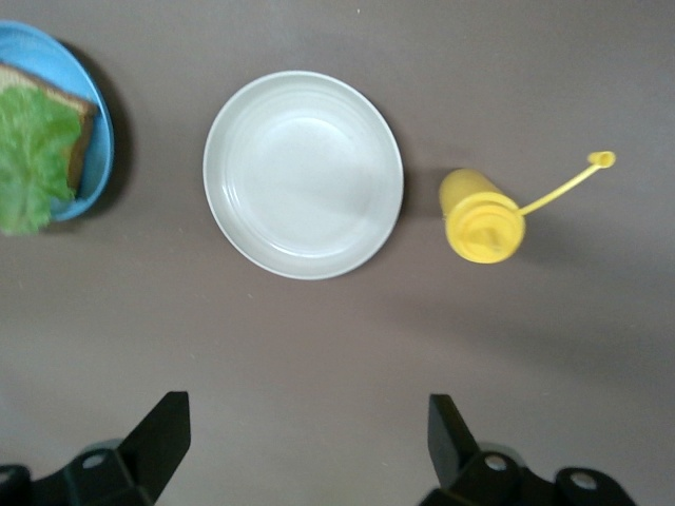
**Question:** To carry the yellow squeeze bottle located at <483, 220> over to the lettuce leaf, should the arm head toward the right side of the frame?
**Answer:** no

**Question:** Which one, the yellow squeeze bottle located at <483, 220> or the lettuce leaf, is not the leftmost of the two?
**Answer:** the yellow squeeze bottle

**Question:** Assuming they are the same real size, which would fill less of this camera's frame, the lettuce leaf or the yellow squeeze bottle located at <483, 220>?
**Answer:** the lettuce leaf

